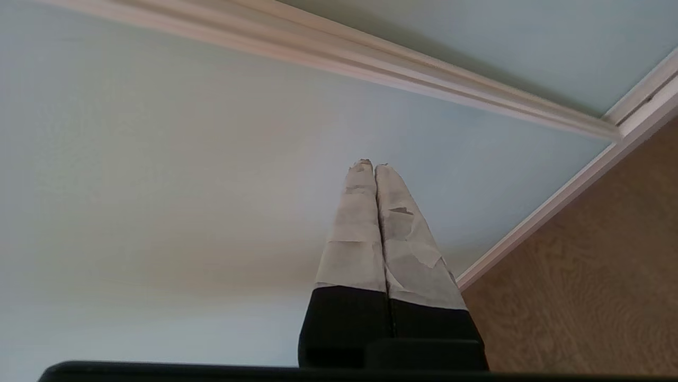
Measure how far the spot at <625, 204> and the spot at <652, 300> are from each other.
Options: 27 cm | 18 cm | 11 cm
18 cm
How far from the camera would you say the spot at <608, 262> is?
Options: 36 cm | 66 cm
66 cm
How far would I have to move to get from the spot at <601, 206> to the spot at <590, 168> in a straight line?
Options: 6 cm | 13 cm
13 cm
What's the camera's distance to the spot at <625, 204>?
Options: 140 cm | 64 cm | 29 cm | 13 cm
64 cm
how far away is the spot at <652, 300> from the camera in this shot
Options: 35 cm | 61 cm
61 cm
What is the distance between the spot at <640, 214> and the spot at <608, 262>, measured point to point?
Options: 11 cm | 17 cm
11 cm
Which is the more distant of the spot at <640, 214> and the spot at <549, 328>?
Options: the spot at <549, 328> | the spot at <640, 214>
the spot at <549, 328>
I'd like the distance from the camera to the spot at <601, 206>.
Options: 67 cm | 42 cm
67 cm
